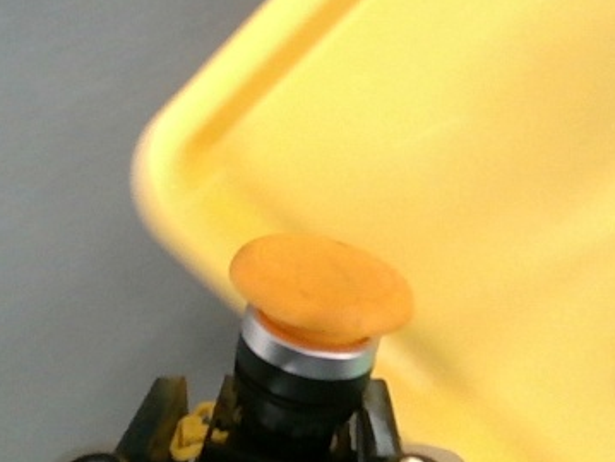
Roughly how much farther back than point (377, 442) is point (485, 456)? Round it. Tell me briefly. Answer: Roughly 7 inches farther from the camera.
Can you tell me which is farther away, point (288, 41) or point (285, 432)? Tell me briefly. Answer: The more distant is point (288, 41).
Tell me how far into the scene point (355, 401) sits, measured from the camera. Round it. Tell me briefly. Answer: I'd say 6 inches.
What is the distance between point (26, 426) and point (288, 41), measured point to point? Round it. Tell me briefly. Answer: It comes to 9 inches.
